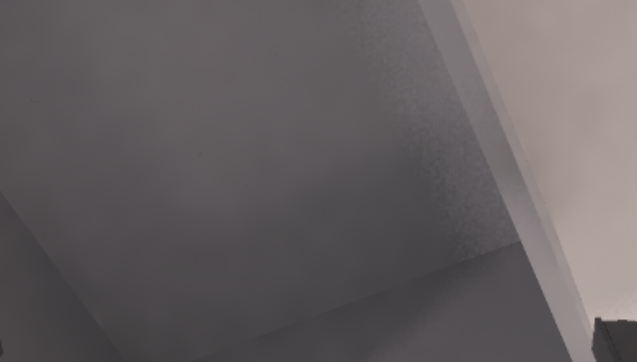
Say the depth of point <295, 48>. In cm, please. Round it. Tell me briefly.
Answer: Point <295, 48> has a depth from the camera of 19 cm.
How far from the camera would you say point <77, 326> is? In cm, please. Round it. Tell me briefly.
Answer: The depth of point <77, 326> is 22 cm.
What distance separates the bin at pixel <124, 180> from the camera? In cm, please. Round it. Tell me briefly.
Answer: The bin at pixel <124, 180> has a depth from the camera of 21 cm.
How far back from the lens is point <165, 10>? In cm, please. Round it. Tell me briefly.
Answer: The distance from the camera to point <165, 10> is 19 cm.
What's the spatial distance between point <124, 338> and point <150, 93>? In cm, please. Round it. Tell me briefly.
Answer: Taking depth into account, point <124, 338> and point <150, 93> are 7 cm apart.
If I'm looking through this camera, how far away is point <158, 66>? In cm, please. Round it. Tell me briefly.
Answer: Point <158, 66> sits 19 cm from the camera.
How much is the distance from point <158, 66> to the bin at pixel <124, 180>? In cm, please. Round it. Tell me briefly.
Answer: As the crow flies, point <158, 66> to the bin at pixel <124, 180> is 3 cm.
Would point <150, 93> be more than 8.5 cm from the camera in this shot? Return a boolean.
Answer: true
